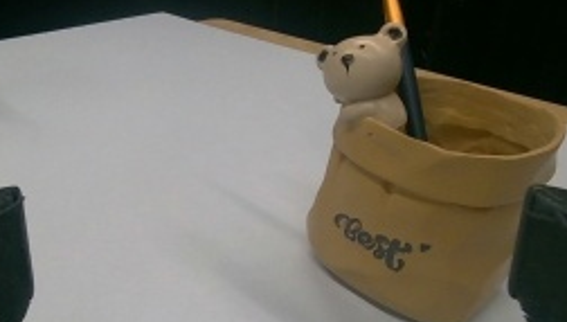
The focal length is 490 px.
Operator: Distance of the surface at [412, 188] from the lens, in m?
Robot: ~0.170 m.
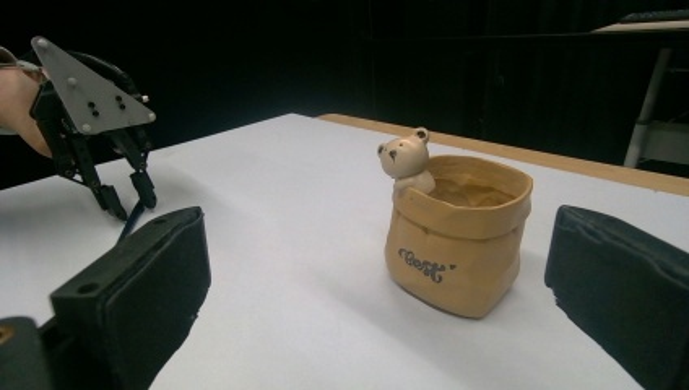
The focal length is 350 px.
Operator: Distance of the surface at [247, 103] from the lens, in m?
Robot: ~1.087 m.
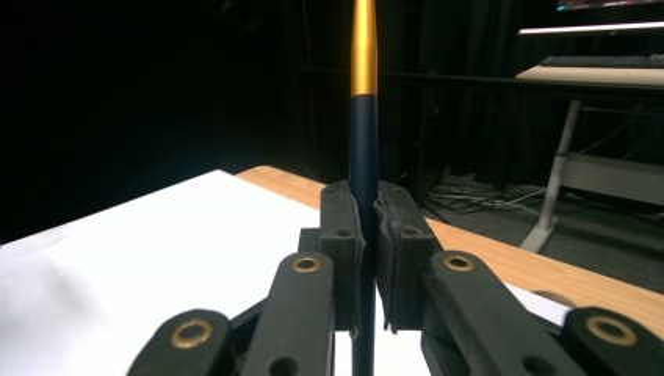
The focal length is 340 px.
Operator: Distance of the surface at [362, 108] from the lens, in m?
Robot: ~0.100 m.
